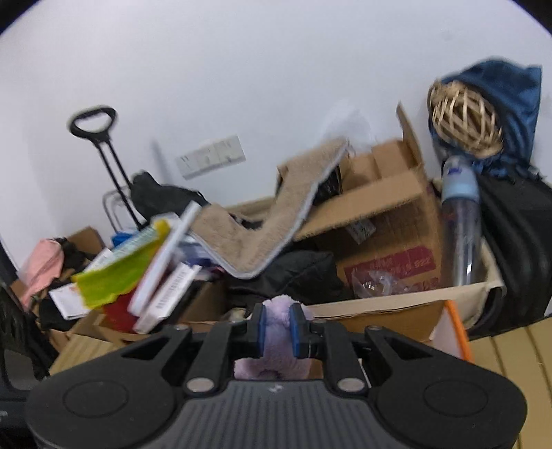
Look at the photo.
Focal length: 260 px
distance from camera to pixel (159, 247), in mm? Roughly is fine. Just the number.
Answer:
454
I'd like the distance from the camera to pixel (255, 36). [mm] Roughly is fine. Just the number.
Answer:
552
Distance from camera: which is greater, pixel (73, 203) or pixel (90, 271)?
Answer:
pixel (73, 203)
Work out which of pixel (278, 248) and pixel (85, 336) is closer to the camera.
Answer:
pixel (278, 248)
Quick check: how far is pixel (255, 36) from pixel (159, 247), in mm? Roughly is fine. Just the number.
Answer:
644
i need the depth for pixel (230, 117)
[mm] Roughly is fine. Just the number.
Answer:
720
